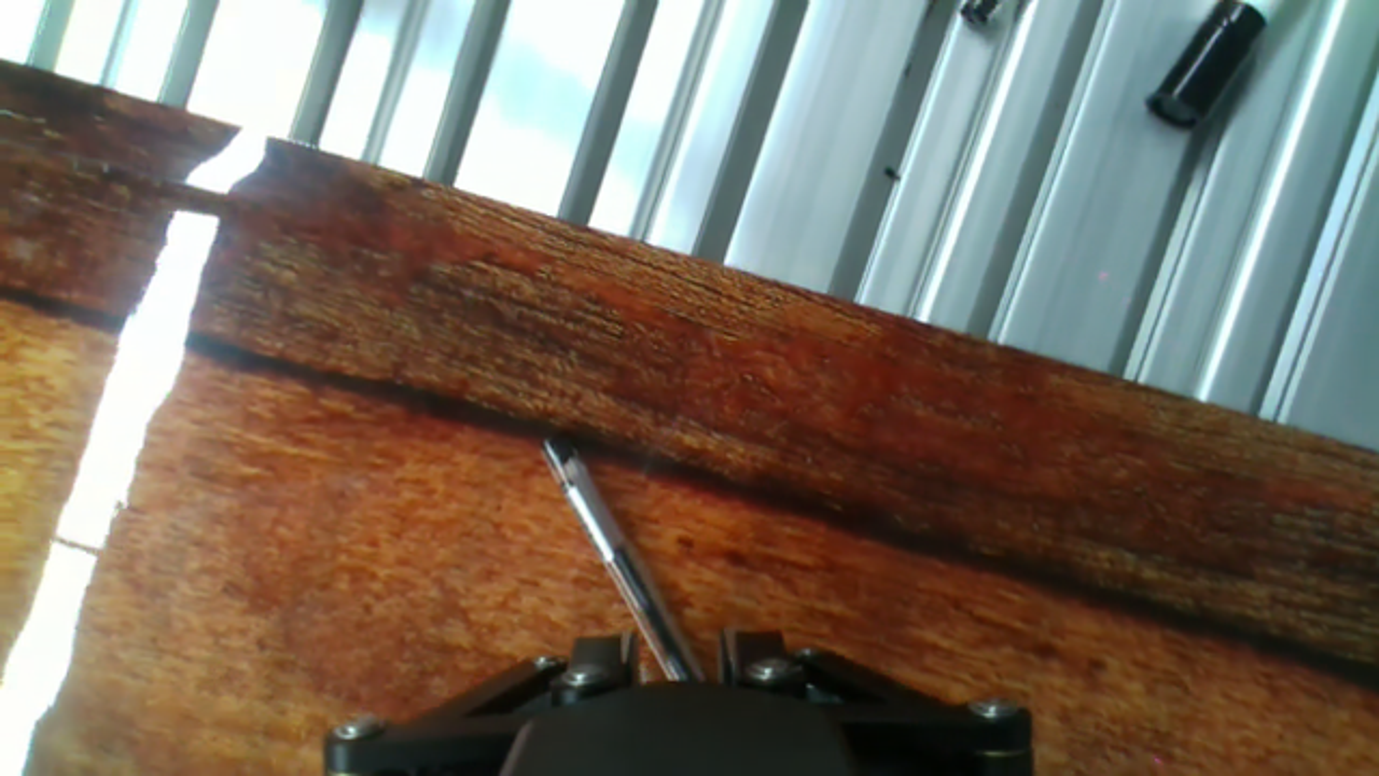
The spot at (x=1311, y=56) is 0.0 cm above the table.
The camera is 27.3 cm above the table.
